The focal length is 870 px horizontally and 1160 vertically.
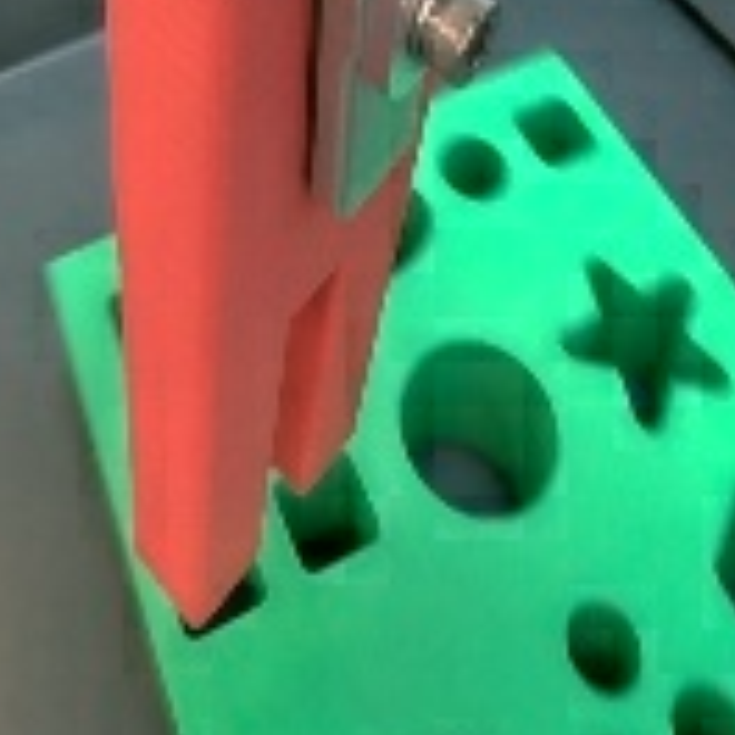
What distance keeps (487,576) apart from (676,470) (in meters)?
0.07

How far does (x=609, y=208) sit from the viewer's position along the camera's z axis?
0.35 meters

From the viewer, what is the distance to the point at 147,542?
0.682ft

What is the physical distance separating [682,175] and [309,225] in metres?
0.32

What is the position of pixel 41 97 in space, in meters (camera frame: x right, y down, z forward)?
(-0.163, -0.101, 0.411)

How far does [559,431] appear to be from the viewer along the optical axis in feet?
0.98

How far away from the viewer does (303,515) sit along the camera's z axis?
297 millimetres

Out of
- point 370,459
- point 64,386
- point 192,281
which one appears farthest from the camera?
point 64,386

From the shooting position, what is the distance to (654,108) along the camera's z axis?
450 mm

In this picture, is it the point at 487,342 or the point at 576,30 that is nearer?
the point at 487,342

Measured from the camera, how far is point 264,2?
108 mm

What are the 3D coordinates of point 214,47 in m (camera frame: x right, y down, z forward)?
(-0.020, -0.031, 0.108)

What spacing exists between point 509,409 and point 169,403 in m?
0.18

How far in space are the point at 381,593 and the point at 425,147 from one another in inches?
5.69

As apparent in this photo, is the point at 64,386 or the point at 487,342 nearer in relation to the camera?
the point at 487,342

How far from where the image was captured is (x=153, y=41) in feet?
0.37

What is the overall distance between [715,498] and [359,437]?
0.370 feet

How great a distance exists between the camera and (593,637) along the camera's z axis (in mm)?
281

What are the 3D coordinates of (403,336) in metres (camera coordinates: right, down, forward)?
(0.012, -0.008, 0.309)

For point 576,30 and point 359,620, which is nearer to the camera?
point 359,620

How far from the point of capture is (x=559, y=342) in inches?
12.43

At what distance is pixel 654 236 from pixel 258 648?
19.1 centimetres

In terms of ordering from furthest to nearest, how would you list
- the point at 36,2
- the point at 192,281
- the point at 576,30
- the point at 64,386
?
the point at 576,30
the point at 36,2
the point at 64,386
the point at 192,281
